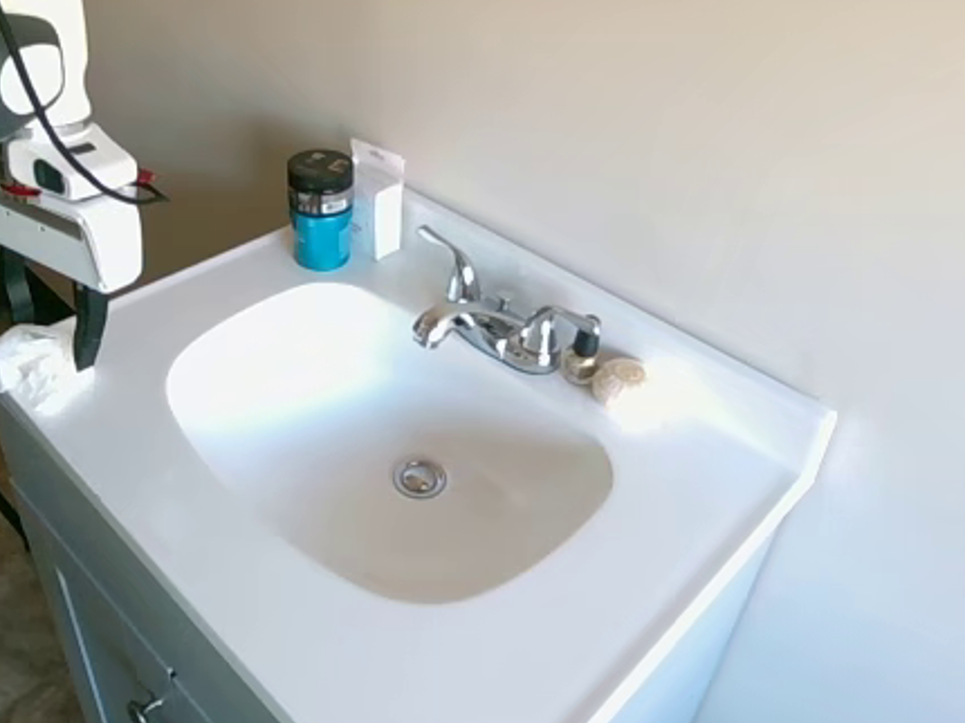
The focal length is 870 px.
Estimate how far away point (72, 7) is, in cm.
65.2
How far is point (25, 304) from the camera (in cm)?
79.9
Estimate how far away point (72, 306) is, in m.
0.736
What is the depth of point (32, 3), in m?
0.612
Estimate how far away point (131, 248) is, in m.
0.696
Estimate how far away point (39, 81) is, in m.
0.603
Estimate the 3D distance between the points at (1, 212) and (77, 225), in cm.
9.8
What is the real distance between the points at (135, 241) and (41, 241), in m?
0.085
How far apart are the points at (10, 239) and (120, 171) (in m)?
0.139
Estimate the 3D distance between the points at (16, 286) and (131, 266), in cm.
15.4
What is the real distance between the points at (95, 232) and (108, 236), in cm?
1.2
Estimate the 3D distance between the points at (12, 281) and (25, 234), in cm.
7.3
